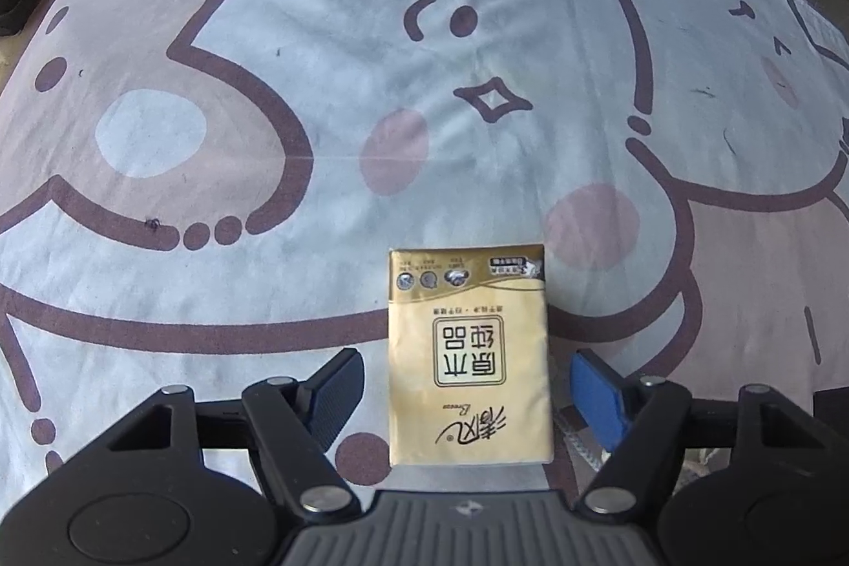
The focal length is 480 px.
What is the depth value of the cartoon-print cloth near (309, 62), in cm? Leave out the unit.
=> 21.3
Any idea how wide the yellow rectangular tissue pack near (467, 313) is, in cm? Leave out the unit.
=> 5.2
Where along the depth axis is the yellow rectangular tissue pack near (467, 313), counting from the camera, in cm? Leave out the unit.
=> 15.9
